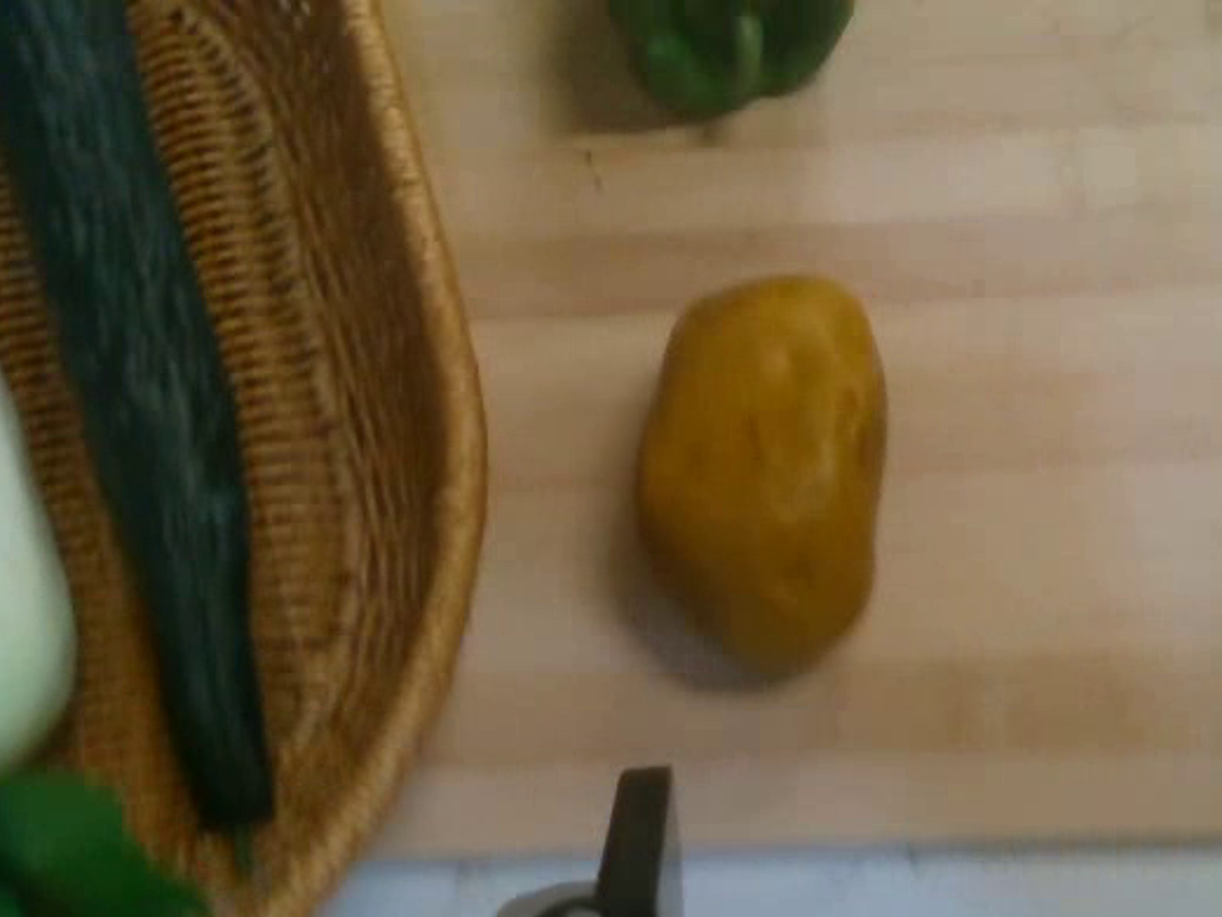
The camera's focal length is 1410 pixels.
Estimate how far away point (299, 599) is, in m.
0.364
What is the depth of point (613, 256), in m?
0.387
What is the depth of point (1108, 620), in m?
0.355
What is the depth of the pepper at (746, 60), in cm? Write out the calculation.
Actual size ~ 5.3 cm
Edge pixels: (629, 60), (826, 60)
Size in the image = 826 - 629 = 197 px
Distance = focal length * actual size / size in the image = 1410 * 5.3 / 197 = 37.9 cm
